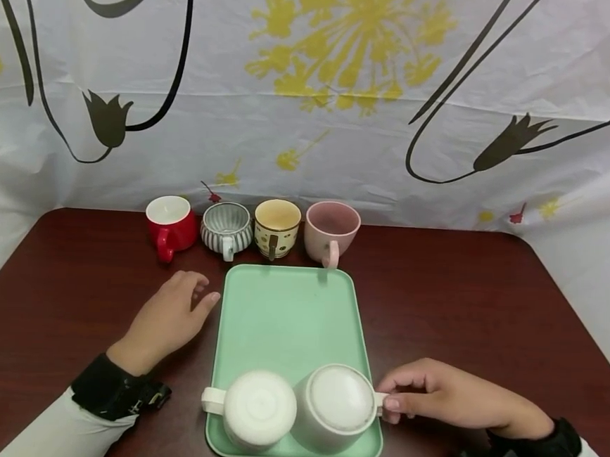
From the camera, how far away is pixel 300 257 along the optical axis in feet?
2.14

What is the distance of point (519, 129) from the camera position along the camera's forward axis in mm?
514

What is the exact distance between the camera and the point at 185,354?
46.0cm

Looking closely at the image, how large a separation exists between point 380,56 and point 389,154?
0.17 m

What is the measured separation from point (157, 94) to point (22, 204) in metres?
0.37

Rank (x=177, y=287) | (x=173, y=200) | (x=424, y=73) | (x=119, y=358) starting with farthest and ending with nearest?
(x=173, y=200) > (x=424, y=73) > (x=177, y=287) > (x=119, y=358)

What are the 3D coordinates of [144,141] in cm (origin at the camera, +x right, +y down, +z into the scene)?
(-25.8, -15.7, 49.9)

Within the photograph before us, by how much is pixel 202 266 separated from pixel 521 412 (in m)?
0.47

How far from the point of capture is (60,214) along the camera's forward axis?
619mm

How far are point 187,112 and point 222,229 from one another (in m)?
0.24

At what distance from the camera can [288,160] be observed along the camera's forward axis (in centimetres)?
57.1

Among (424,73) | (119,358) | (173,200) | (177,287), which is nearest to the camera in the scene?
(119,358)

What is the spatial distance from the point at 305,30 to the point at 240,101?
0.420ft

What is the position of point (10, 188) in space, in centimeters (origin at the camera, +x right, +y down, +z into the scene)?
(-50.7, -7.6, 50.1)

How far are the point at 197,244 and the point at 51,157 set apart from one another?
30.9 centimetres

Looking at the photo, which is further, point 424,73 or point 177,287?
point 424,73

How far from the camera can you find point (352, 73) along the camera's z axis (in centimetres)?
45.7

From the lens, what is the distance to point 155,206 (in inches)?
21.91

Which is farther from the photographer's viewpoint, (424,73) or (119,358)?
(424,73)

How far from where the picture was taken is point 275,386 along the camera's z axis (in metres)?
0.36

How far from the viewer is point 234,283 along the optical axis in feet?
1.80

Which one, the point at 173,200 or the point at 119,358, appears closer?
the point at 119,358

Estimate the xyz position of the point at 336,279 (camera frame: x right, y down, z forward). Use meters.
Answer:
(0.052, 0.099, 0.594)
